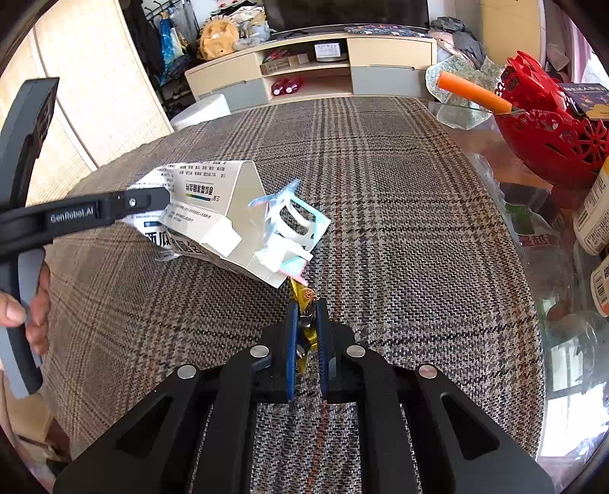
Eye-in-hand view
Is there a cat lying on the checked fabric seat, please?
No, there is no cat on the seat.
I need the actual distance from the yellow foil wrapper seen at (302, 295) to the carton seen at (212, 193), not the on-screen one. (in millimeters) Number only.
80
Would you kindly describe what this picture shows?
A black gripper holds a small shiny gold item over a checked fabric seat where an open white carton lies, with a hand holding a black tool at the left and a television cabinet in the background.
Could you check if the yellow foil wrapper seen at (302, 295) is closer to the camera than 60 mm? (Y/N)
N
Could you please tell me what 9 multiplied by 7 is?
63
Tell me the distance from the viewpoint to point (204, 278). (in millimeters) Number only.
160
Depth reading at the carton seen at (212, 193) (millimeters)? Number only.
131
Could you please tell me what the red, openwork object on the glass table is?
A basket
